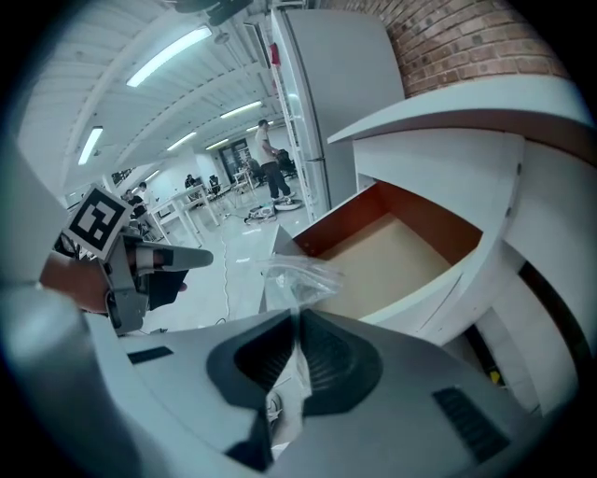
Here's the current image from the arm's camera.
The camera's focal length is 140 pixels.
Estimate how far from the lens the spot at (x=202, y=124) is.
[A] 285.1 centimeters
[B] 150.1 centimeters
[A]

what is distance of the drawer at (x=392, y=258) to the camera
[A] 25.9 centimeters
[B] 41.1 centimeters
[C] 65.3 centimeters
[A]

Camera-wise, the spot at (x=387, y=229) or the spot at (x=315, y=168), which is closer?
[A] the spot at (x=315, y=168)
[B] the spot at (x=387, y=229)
[B]

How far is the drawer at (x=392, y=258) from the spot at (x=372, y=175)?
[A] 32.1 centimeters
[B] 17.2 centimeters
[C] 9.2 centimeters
[B]

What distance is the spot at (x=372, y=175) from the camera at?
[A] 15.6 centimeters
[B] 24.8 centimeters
[B]

